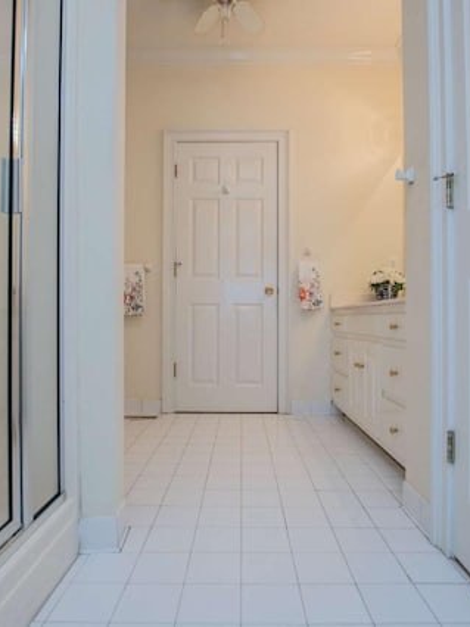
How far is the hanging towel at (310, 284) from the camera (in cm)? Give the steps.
Endpoints: (307, 258), (312, 310)
True size ≈ 39.6 cm
Size in the image = √((312 - 307)² + (310 - 258)²) = 52 px
Focal length ≈ 390 px
Depth = focal length · true size / size in the image = 390 · 39.6 / 52 = 297.0 cm
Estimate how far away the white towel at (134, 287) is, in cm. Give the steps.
Endpoints: (134, 263), (134, 316)
True size ≈ 40.1 cm
Size in the image = 316 - 263 = 53 px
Depth = focal length · true size / size in the image = 390 · 40.1 / 53 = 295.1 cm
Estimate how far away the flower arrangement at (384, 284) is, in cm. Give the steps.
Endpoints: (369, 284), (404, 284)
True size ≈ 26.2 cm
Size in the image = 404 - 369 = 35 px
Depth = focal length · true size / size in the image = 390 · 26.2 / 35 = 291.9 cm
